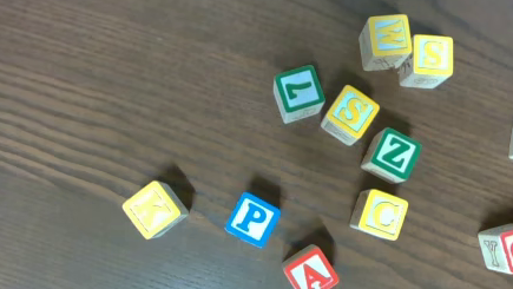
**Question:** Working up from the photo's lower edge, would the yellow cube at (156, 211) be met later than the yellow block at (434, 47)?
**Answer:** no

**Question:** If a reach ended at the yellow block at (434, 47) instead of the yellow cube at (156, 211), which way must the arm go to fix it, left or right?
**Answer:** left

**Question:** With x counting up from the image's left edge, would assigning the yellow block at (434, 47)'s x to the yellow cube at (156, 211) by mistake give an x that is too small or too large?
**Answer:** too large

